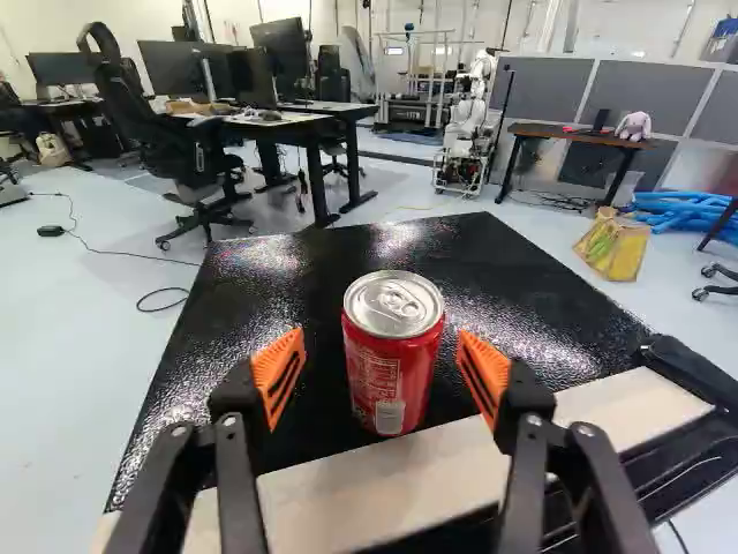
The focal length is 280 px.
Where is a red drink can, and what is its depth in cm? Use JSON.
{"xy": [393, 308], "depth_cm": 15.1}
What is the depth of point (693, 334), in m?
1.368
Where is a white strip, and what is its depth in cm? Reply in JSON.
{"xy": [377, 493], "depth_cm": 16.5}
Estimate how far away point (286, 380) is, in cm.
16.1
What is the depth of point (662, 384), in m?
0.224
